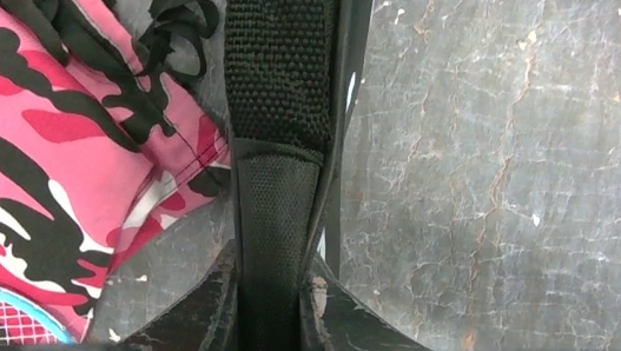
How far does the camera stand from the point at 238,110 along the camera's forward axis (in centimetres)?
10.5

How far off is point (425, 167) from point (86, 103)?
208 mm

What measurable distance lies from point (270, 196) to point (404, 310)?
0.817 feet

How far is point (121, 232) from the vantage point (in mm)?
305

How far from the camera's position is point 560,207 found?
0.318 m

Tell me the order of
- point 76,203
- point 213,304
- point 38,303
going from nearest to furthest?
point 213,304
point 76,203
point 38,303

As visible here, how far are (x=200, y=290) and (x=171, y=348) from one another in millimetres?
29

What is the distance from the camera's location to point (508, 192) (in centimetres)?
31.9

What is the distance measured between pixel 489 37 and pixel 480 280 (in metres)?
0.149

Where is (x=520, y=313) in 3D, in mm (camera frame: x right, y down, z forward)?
(130, 86, 323)

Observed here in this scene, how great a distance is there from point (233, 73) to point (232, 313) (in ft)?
0.157

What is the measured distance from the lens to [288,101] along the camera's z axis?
10.4cm

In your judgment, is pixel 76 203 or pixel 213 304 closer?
pixel 213 304

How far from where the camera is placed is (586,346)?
322 millimetres

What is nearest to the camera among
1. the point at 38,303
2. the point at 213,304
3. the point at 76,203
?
the point at 213,304

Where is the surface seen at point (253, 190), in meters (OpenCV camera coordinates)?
(-0.012, 0.003, 0.105)

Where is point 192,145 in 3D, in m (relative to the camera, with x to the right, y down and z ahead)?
(-0.073, -0.018, 0.311)

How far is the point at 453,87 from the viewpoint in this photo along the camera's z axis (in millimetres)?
318

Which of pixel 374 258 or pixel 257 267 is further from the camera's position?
pixel 374 258

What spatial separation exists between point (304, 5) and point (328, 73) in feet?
0.048

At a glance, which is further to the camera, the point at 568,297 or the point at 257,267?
the point at 568,297

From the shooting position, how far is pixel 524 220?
0.320 metres

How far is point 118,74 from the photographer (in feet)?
1.047
